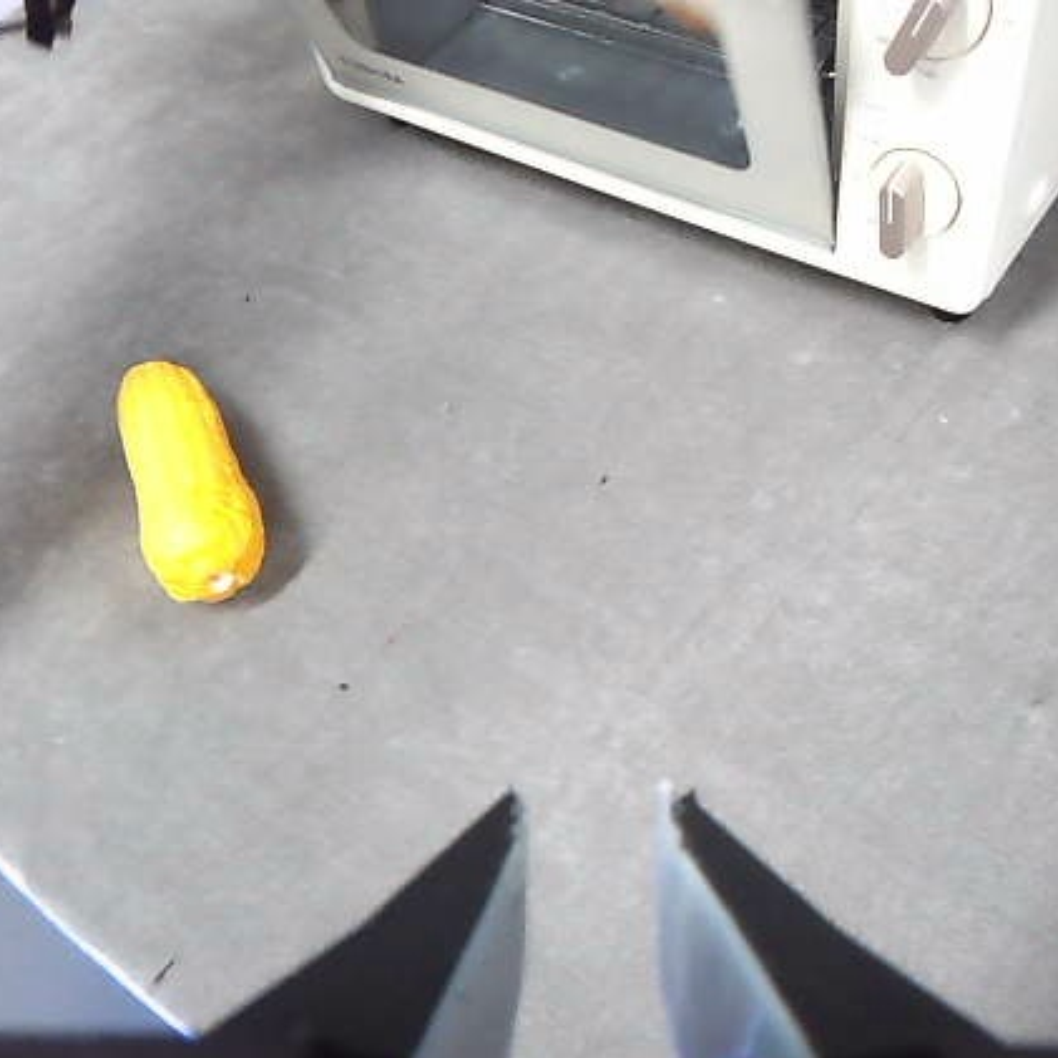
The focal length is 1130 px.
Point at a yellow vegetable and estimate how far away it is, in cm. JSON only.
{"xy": [202, 541], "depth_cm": 43.2}
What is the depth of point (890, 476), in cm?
45.7
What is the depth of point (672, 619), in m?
0.433
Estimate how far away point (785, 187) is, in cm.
46.6
